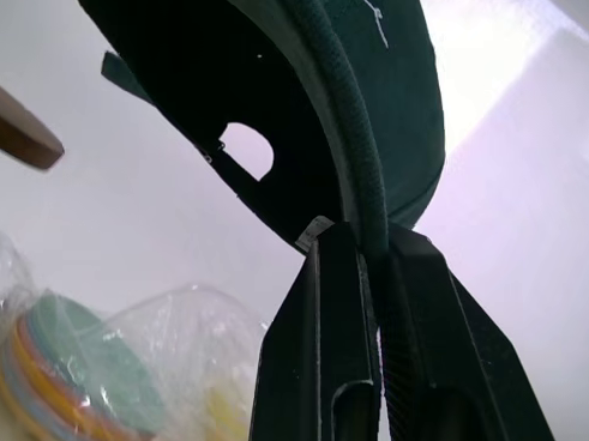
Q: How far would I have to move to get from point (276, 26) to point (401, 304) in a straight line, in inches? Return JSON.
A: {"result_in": 2.1}
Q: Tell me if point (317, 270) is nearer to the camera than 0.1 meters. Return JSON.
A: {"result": true}
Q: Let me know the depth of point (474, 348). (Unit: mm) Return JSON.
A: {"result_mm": 65}
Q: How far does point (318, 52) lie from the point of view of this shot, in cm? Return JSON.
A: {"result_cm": 7.5}
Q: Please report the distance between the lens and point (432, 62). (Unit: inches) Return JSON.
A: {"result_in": 5.8}
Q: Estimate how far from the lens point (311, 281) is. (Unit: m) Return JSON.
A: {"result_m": 0.078}
